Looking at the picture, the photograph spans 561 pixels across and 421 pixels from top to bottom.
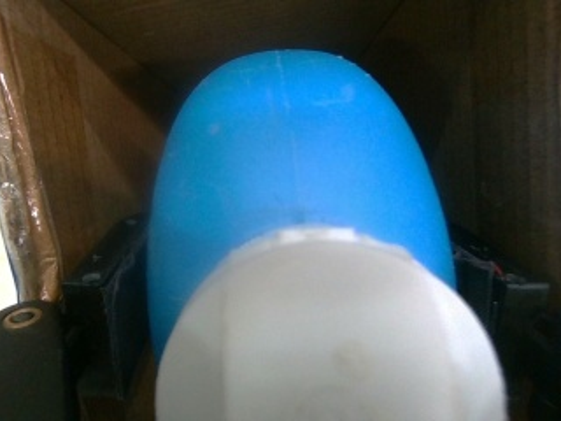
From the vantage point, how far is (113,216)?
0.278 ft

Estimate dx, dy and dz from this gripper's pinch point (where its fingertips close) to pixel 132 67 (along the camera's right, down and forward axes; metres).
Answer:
(-0.048, -0.053, 0.006)

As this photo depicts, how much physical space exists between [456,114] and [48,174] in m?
0.094

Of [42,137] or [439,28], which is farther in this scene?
[439,28]

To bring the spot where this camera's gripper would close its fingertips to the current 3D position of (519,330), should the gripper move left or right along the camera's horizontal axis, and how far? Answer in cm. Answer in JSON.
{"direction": "right", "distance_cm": 4.0}

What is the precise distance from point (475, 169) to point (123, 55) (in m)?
0.103

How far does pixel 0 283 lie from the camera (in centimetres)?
24.6

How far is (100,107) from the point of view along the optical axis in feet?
0.315

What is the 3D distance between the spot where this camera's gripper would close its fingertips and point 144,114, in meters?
0.058

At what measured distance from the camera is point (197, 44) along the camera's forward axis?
10.5 cm

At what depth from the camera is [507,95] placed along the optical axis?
0.079 meters

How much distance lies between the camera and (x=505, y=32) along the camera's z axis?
7.7 cm

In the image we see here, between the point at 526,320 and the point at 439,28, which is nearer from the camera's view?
the point at 526,320

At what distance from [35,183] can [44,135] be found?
0.035 ft

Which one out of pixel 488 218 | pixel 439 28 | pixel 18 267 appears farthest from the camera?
pixel 439 28

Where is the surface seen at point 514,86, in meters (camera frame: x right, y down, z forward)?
(0.044, -0.023, 0.076)

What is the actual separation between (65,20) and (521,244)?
0.104 m

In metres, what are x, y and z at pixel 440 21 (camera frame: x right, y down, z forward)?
(0.041, -0.049, 0.102)

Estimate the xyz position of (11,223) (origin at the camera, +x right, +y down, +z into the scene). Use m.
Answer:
(-0.048, 0.002, 0.063)

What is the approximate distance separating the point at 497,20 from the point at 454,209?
0.137 ft

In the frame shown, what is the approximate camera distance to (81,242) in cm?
7.0

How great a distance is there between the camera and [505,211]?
0.074 m

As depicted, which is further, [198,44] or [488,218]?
[198,44]

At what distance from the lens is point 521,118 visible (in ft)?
0.246

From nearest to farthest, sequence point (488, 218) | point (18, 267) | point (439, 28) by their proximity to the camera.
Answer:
point (18, 267) < point (488, 218) < point (439, 28)
